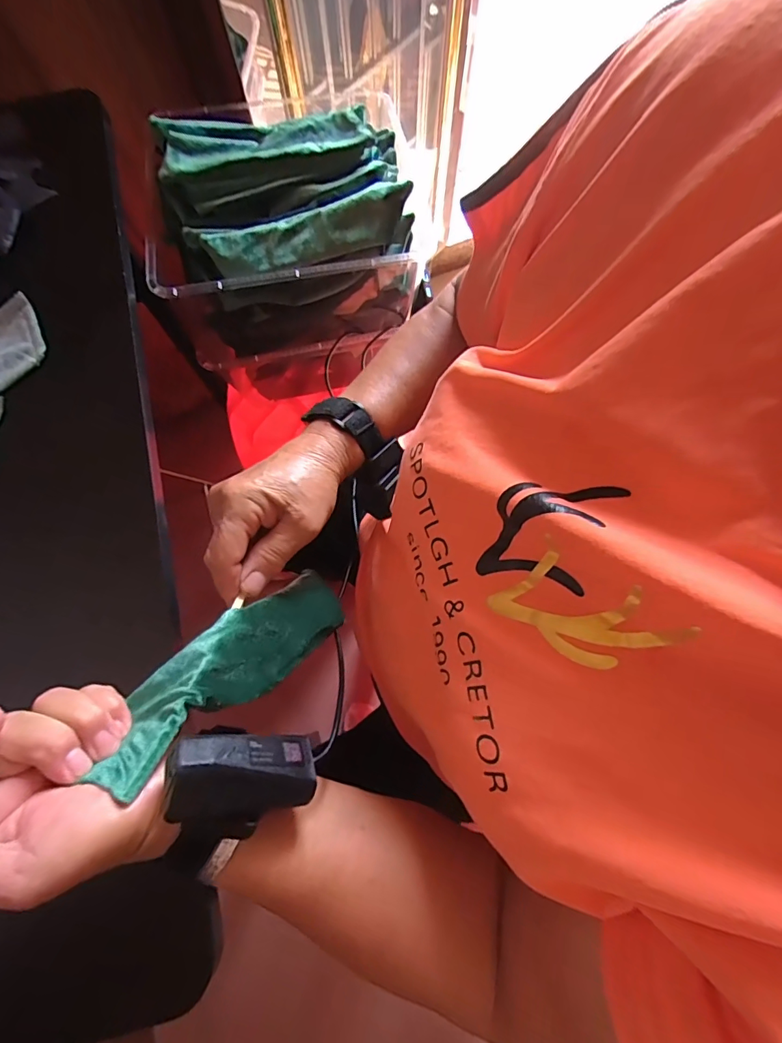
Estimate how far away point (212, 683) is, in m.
0.265
